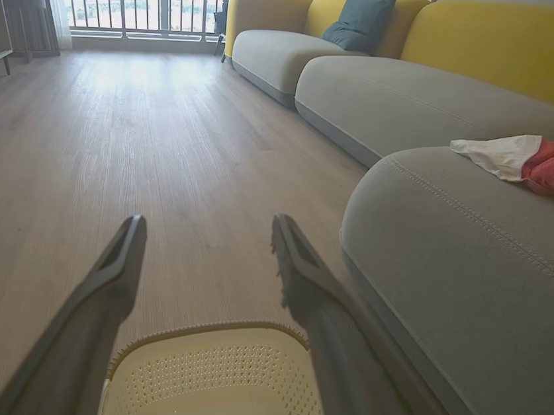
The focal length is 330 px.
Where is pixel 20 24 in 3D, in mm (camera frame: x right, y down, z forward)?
(-1982, -1435, 2096)

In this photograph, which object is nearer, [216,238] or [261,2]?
[216,238]

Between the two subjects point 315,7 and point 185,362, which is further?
point 315,7

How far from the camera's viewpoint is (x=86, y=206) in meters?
0.881

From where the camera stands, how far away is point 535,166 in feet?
1.803

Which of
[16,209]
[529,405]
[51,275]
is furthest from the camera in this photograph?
[16,209]

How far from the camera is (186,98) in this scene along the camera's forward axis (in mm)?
1858

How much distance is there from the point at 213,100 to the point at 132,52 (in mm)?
1558

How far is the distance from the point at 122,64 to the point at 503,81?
2.455m

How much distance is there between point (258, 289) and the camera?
0.758m

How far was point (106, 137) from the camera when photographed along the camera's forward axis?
1.282 meters

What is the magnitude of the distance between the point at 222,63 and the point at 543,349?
291.8cm

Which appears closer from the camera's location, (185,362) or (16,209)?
(185,362)

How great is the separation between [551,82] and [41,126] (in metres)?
1.980

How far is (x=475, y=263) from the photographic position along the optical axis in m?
0.497

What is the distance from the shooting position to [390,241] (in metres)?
0.636

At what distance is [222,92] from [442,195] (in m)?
1.790

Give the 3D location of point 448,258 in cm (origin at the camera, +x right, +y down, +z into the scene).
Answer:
(25.0, 7.4, 53.4)

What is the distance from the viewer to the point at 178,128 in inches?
57.97

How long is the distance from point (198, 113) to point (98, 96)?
0.614 m

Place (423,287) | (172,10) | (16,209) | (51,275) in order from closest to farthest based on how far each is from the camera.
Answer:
(423,287)
(51,275)
(16,209)
(172,10)

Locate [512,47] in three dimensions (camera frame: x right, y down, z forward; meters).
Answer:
(0.882, -0.606, 1.311)

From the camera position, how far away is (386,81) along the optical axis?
126.2 centimetres
